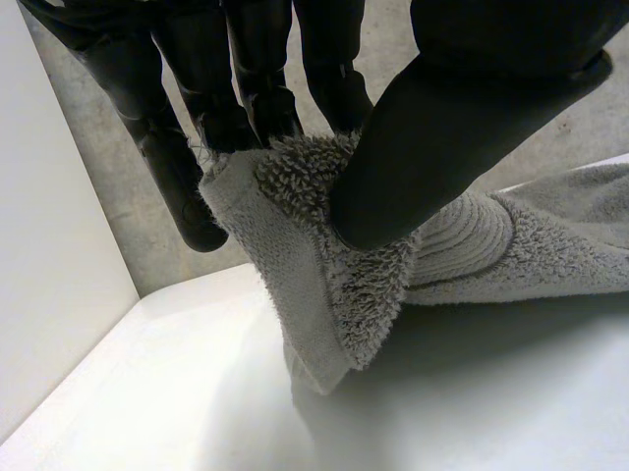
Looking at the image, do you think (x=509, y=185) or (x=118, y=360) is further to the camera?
(x=509, y=185)

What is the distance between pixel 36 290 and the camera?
0.421 m

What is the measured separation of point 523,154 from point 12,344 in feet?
2.473

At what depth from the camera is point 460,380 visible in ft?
0.758

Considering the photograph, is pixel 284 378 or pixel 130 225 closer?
pixel 284 378

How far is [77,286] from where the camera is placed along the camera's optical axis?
49.2 cm

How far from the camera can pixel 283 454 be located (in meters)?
0.214

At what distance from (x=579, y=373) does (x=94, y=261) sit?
0.574 metres

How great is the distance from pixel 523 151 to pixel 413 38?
0.880 ft

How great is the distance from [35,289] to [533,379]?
47.6 cm

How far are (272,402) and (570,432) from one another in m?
0.171

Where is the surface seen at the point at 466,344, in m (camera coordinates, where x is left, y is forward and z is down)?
(-0.102, 0.261, 0.072)

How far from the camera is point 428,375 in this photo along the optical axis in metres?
0.243

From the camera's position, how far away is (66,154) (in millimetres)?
554

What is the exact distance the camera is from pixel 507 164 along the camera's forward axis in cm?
66.2

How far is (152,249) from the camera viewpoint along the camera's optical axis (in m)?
0.648

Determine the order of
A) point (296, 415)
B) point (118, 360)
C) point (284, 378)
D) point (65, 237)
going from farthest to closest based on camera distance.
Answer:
point (65, 237), point (118, 360), point (284, 378), point (296, 415)

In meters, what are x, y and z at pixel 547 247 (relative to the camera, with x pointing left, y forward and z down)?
(-0.141, 0.232, 0.005)

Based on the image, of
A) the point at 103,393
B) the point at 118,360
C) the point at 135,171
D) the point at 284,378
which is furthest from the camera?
the point at 135,171

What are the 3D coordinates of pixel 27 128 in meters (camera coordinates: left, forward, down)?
(0.363, 0.481, -0.140)

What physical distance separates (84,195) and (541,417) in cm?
61.3

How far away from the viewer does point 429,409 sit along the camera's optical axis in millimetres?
216
